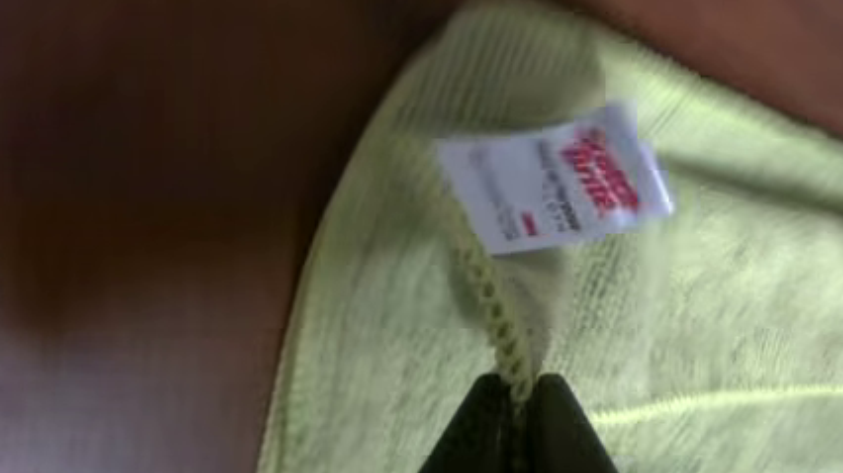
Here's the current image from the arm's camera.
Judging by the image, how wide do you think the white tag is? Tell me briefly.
To grasp the white tag, the gripper must open about 25 millimetres.
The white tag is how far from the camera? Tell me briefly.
The depth of the white tag is 133 millimetres.
